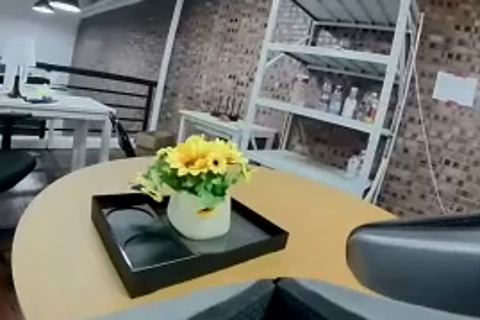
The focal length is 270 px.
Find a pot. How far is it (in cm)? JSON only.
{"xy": [198, 217], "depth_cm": 45.3}
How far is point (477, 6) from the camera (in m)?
1.662
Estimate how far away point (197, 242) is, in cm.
45.3
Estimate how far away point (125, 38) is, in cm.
447.8
